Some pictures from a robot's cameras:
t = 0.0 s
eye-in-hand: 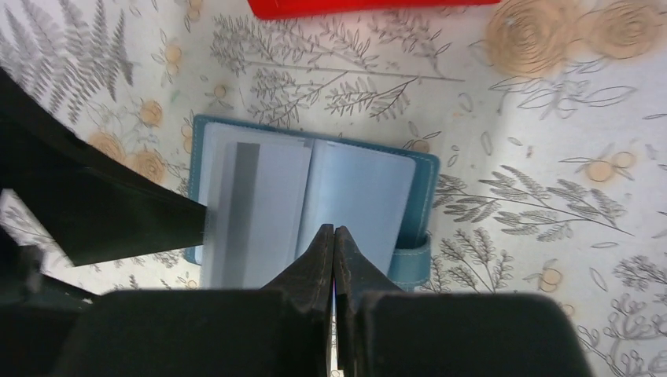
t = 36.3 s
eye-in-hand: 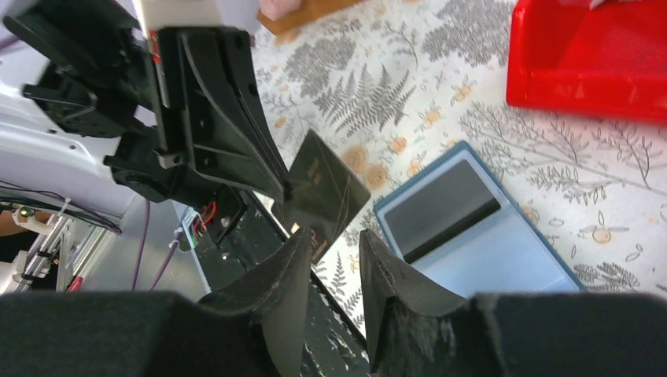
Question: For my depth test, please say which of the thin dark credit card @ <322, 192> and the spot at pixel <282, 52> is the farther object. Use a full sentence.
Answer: Depth comparison of the thin dark credit card @ <322, 192> and the spot at pixel <282, 52>: the farther is the spot at pixel <282, 52>.

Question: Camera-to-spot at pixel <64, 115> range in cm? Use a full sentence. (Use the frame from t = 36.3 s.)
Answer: The spot at pixel <64, 115> has a depth from the camera of 30.7 cm.

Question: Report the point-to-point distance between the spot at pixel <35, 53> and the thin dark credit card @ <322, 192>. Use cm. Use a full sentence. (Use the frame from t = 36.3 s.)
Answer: A straight line from the spot at pixel <35, 53> to the thin dark credit card @ <322, 192> would be 30.5 cm long.

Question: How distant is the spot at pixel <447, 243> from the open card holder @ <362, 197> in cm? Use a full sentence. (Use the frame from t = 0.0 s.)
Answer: In the real scene, the open card holder @ <362, 197> and the spot at pixel <447, 243> are separated by 5.6 cm, point to point.

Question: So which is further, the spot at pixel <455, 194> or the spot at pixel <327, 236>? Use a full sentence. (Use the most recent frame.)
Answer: Of the spot at pixel <455, 194> and the spot at pixel <327, 236>, the more remote from the camera is the spot at pixel <455, 194>.

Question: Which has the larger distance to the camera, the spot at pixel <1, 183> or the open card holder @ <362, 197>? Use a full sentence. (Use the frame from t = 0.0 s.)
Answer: Of the spot at pixel <1, 183> and the open card holder @ <362, 197>, the more distant from the viewpoint is the open card holder @ <362, 197>.

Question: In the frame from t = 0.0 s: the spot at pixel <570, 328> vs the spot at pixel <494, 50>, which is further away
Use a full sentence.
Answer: Looking at the spot at pixel <570, 328> and the spot at pixel <494, 50>, the one further back is the spot at pixel <494, 50>.

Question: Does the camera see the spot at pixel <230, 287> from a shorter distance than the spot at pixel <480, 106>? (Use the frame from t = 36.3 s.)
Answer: yes

